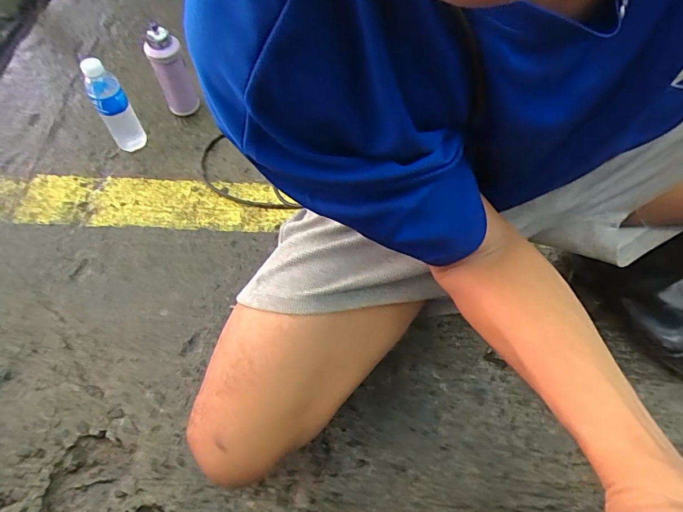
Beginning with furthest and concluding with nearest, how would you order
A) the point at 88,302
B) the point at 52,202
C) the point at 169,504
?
1. the point at 52,202
2. the point at 88,302
3. the point at 169,504

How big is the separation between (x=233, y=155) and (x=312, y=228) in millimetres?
428

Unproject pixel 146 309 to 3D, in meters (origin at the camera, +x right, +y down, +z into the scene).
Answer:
(-0.300, 0.083, 0.668)

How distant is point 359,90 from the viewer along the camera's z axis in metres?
0.21

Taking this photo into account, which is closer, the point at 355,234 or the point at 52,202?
the point at 355,234

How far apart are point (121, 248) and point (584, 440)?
0.70m

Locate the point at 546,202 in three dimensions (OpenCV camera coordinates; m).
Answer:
(0.199, -0.052, 0.421)

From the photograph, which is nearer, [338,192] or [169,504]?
[338,192]

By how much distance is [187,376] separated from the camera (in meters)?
0.61

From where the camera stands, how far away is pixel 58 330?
651 mm

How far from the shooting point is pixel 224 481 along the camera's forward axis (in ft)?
1.46

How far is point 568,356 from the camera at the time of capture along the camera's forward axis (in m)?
0.27

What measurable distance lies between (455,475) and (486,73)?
1.701 feet

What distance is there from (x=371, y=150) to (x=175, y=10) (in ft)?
3.55

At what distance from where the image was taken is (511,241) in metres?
0.36

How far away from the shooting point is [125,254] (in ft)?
2.34

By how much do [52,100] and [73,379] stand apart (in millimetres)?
614

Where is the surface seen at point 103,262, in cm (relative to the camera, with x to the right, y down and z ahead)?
(-38.8, 1.1, 70.7)

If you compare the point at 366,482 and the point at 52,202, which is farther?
the point at 52,202

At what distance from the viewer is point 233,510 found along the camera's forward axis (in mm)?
533

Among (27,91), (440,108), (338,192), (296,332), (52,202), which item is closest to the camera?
(440,108)

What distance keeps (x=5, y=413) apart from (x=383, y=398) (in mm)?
516

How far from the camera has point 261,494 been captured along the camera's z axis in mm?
548
